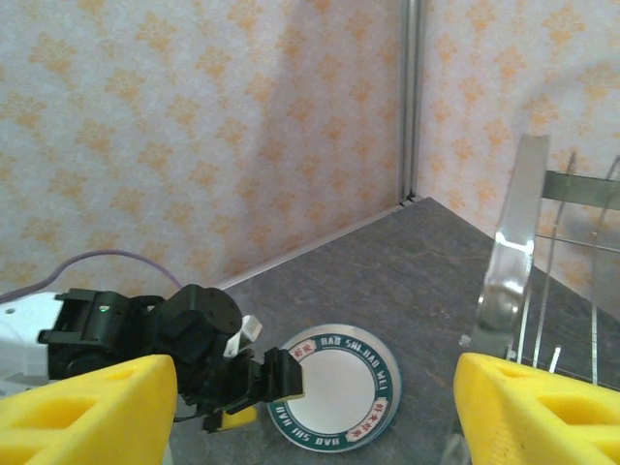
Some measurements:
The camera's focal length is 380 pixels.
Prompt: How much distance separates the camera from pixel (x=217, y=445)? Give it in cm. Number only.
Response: 53.4

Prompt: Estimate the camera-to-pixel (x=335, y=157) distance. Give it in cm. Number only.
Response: 83.7

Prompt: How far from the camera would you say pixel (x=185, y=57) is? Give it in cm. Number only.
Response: 59.6

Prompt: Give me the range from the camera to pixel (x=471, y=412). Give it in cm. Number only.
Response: 8.5

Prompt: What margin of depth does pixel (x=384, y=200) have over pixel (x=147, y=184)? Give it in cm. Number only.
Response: 30.7

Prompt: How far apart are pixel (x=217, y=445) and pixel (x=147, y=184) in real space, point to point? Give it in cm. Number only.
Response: 44.0

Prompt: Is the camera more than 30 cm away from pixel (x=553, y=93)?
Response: yes

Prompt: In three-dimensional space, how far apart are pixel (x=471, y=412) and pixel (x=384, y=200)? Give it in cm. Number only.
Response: 91.3

